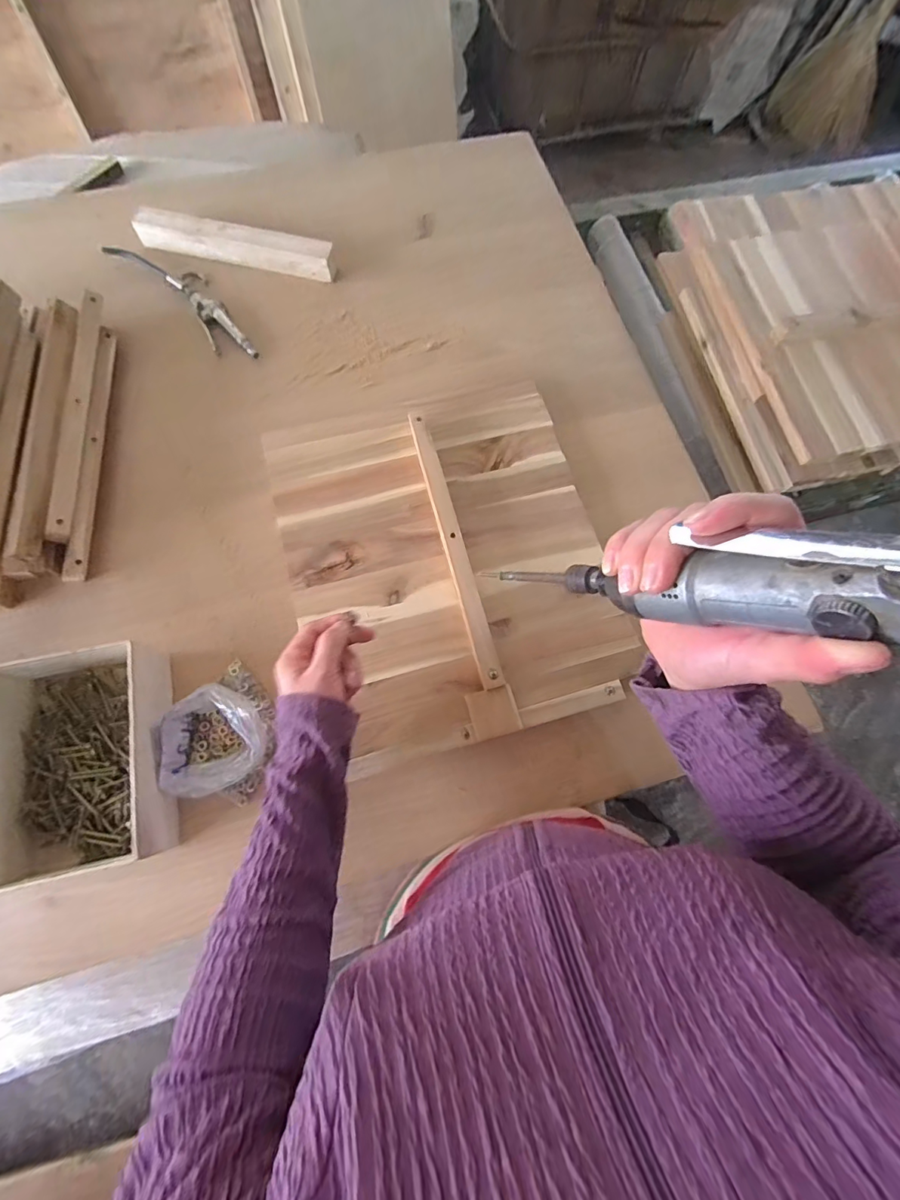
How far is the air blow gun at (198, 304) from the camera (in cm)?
65.1
